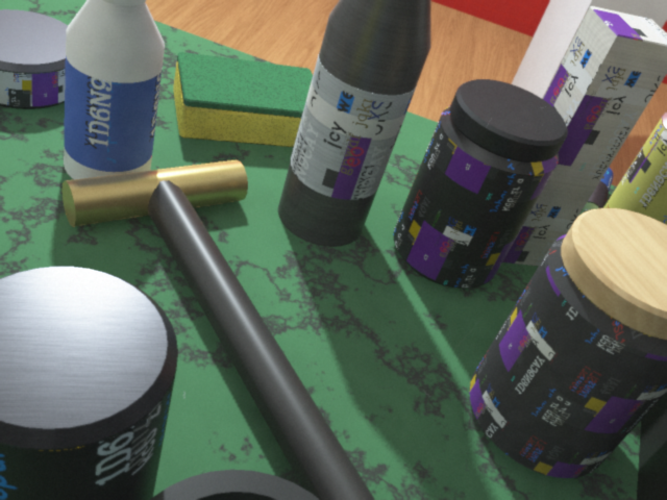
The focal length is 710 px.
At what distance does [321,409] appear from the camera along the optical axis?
1.212ft

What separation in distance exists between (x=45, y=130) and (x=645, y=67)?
0.38 m

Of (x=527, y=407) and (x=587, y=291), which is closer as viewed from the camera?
(x=587, y=291)

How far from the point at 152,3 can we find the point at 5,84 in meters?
1.88

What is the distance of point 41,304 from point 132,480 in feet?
0.22

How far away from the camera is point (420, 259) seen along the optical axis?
45.8 centimetres

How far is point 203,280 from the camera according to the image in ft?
1.27

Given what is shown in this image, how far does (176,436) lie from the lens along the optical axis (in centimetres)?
33.6

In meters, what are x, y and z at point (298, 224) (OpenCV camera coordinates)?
(-0.023, -0.017, 0.462)

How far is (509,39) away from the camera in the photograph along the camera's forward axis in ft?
9.09

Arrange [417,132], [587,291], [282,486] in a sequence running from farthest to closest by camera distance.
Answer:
[417,132]
[587,291]
[282,486]

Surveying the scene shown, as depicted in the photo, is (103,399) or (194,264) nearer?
(103,399)

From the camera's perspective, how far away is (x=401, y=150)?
0.58 meters

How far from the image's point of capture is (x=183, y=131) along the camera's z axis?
1.679 ft

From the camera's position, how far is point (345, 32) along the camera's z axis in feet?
1.25

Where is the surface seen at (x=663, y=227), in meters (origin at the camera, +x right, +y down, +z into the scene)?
(0.161, -0.011, 0.348)

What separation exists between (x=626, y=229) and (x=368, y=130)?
0.496 feet

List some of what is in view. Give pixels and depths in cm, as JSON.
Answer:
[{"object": "hammer", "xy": [225, 306], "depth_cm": 37.3}, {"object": "jar", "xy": [579, 347], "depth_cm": 31.8}, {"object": "sponge", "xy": [239, 99], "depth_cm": 51.3}, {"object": "box", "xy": [593, 118], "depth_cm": 42.9}]
